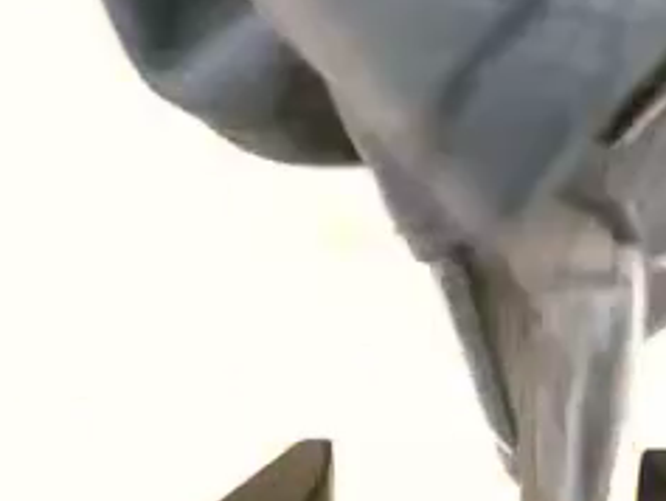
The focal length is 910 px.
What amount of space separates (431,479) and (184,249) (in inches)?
4.71

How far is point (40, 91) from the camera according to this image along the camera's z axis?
0.307 metres

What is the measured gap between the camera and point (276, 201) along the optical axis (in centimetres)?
30.8

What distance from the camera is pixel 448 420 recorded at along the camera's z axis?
12.53 inches

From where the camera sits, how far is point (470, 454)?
32.0 centimetres

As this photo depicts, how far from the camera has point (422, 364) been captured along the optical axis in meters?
0.315

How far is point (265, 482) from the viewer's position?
9.2 cm

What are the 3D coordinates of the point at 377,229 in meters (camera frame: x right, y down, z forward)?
(0.016, -0.007, 0.305)

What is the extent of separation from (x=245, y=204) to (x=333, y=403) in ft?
0.250

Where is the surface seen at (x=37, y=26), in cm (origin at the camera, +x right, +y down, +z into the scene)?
(-9.2, -7.0, 30.3)

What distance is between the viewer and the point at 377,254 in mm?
307

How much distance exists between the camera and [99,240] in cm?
31.7

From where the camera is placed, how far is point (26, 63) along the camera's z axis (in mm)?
306

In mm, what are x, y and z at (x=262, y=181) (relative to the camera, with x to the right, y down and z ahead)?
(-22, -22, 307)

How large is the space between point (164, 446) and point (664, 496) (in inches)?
10.42

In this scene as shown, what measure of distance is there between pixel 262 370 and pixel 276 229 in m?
0.051
